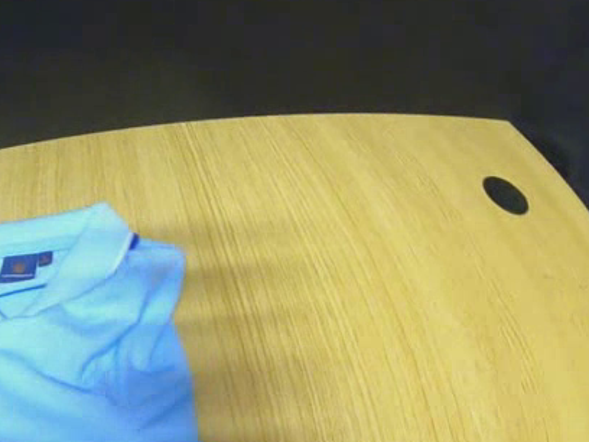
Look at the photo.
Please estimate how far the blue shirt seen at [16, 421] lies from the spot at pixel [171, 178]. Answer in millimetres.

About 258 millimeters.

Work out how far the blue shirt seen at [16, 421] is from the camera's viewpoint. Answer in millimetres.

Roughly 196 millimeters from the viewpoint.

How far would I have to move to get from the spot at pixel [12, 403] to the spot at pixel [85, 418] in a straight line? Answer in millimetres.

Around 46 millimeters, point to point.

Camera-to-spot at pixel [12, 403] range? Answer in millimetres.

It's roughly 203 millimeters from the lens.

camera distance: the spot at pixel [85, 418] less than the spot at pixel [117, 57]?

yes

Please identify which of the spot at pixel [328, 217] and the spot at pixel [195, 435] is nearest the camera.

Pretty sure it's the spot at pixel [195, 435].

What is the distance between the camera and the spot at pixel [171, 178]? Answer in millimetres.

388 millimeters or so.

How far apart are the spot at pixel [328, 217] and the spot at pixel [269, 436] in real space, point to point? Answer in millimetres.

202 millimeters or so.

